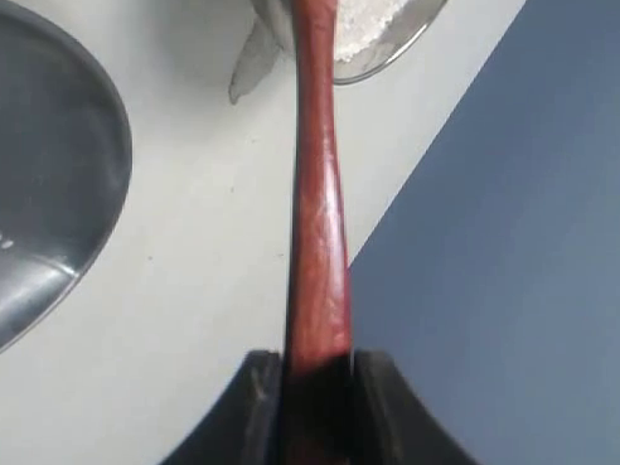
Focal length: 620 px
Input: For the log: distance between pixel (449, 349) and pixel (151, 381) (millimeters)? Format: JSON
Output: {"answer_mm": 407}
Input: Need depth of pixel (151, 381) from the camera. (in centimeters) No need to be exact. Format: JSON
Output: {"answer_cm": 51}
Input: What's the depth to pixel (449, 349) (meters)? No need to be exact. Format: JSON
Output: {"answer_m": 0.78}
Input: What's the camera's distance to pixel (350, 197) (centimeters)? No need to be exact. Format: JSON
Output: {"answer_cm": 58}
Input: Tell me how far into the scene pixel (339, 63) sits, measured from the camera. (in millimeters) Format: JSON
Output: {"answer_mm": 301}
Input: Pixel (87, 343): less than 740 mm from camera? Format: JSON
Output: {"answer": true}
